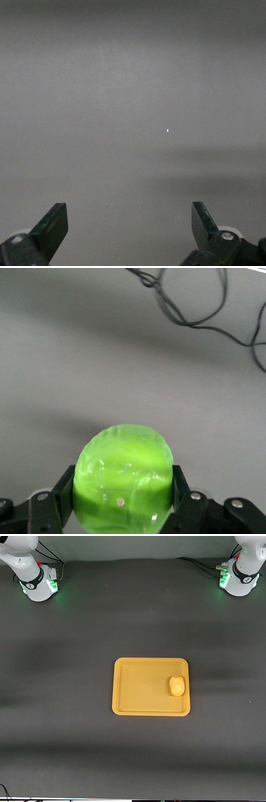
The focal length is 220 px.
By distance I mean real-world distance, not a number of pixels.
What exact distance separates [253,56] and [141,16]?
0.808ft

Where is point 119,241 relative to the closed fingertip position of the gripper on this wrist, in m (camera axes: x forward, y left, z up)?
(0.360, 0.030, -0.202)

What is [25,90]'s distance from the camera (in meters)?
0.51

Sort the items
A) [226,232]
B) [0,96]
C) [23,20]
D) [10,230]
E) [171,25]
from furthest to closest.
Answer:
1. [10,230]
2. [0,96]
3. [23,20]
4. [171,25]
5. [226,232]

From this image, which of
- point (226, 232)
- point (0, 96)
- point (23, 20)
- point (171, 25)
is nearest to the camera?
point (226, 232)

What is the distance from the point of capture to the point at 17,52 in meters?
0.50

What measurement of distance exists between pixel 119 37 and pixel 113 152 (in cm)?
25.0

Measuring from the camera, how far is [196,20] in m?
0.43

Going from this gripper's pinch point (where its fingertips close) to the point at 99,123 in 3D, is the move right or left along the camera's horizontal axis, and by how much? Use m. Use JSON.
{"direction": "left", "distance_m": 0.075}

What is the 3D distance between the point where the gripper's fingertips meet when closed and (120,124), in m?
0.33

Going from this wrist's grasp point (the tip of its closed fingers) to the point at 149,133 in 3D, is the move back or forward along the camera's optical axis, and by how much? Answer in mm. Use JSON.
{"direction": "forward", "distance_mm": 314}

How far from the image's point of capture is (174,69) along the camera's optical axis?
452 millimetres

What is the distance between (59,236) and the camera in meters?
0.14

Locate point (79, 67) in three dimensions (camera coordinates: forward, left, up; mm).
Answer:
(482, 119, 144)

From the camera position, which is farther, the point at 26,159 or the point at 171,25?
the point at 26,159

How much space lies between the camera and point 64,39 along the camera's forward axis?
47.8 centimetres

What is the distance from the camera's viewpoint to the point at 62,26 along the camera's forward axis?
0.47m

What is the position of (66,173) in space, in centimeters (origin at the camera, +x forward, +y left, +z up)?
(52.0, 15.9, -9.8)

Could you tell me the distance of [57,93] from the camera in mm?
497

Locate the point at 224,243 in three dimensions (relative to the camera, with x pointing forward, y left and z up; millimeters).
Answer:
(98, -43, -52)

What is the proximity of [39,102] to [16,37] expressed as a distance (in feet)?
0.49

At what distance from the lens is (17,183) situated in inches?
21.37

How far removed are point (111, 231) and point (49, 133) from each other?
0.28 m

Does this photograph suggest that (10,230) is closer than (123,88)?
No

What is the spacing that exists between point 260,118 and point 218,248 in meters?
0.42

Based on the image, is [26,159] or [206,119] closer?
[206,119]

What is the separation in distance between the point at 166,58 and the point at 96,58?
15.1 cm
